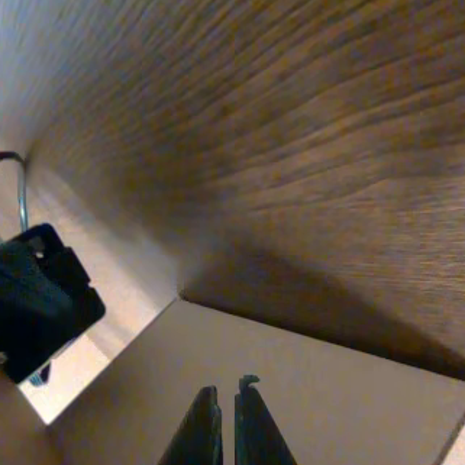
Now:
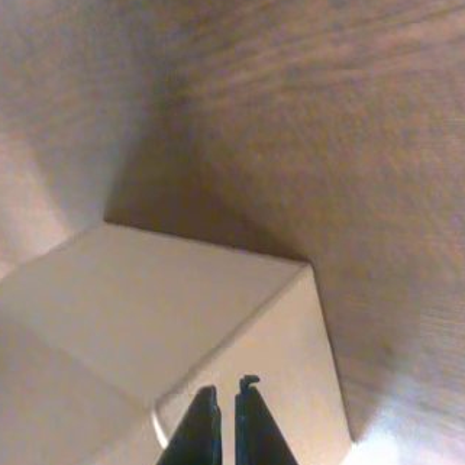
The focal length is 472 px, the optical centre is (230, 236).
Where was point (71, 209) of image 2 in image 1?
[146, 291]
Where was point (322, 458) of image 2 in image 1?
out of view
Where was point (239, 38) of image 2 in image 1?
[295, 101]
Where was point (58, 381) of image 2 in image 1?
out of view
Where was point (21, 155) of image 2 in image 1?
[83, 238]
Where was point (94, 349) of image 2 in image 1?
out of view
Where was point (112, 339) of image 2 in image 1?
out of view
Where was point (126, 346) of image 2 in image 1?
out of view
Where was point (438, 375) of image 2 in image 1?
out of view
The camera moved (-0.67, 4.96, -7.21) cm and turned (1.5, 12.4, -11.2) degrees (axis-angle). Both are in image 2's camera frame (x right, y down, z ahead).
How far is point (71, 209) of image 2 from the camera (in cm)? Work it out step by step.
Same point in image 1: (146, 291)
Lens distortion: small
With the camera's turn undone = (146, 291) rotated by (-1.5, -12.4, 11.2) degrees = (23, 279)
Shift in y = 279 - 209 = 70 px
Pixels from centre = 279 - 236 = 43 px
Depth = (focal length · move down - pixels from centre · move ahead) / shift = (472 · 4.96 - 43 · (-7.21)) / 70 = (2341.12 - (-310.03)) / 70 = 2651.15 / 70 = 37.9 cm
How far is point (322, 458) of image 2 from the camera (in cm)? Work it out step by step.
Same point in image 1: out of view, so can't triangulate
Estimated depth ≈ 24.9 cm
